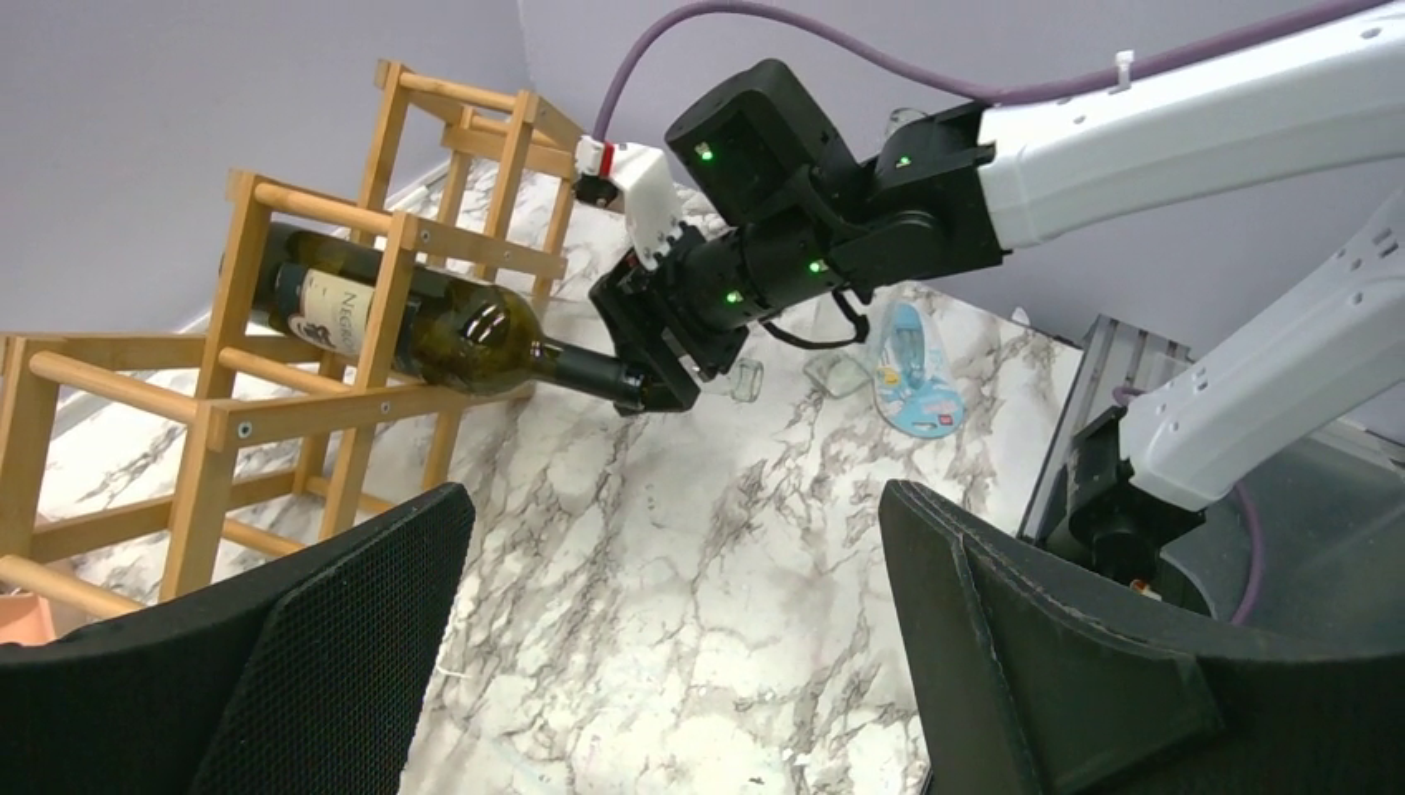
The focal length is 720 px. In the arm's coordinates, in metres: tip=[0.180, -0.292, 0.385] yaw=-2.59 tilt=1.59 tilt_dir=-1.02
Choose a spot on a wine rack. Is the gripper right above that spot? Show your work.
Wine rack: at (50, 368)
Where the gripper would land: below the image
Gap right in the image: about -0.294 m
Gap up in the image: about 0.152 m
Image right, in the arm's axes = (cos(yaw), sin(yaw)) = (cos(-2.59), sin(-2.59)) = (-0.852, -0.524)
Image up, in the arm's axes = (-sin(yaw), cos(yaw)) = (0.524, -0.852)
Move = gap right * image right + gap up * image up = -0.294 * (-0.852, -0.524) + 0.152 * (0.524, -0.852) = (0.330, 0.025) m
Goal = tip + move = (0.180, -0.292) + (0.330, 0.025) = (0.510, -0.267) m
Length of the move = sqrt(0.330^2 + 0.025^2) = 0.331 m
Lined up (within 0.02 m)? 0.331 >= 0.02, so no
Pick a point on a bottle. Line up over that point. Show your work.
Bottle: at (476, 346)
Where the gripper would land: below the image
Gap right in the image: about -0.122 m
Gap up in the image: about 0.236 m
Image right, in the arm's axes = (cos(yaw), sin(yaw)) = (cos(-2.59), sin(-2.59)) = (-0.852, -0.524)
Image up, in the arm's axes = (-sin(yaw), cos(yaw)) = (0.524, -0.852)
Move = gap right * image right + gap up * image up = -0.122 * (-0.852, -0.524) + 0.236 * (0.524, -0.852) = (0.228, -0.137) m
Goal = tip + move = (0.180, -0.292) + (0.228, -0.137) = (0.408, -0.429) m
Length of the move = sqrt(0.228^2 + (-0.137)^2) = 0.266 m
Already lined up (within 0.02 m)? 0.266 >= 0.02, so no
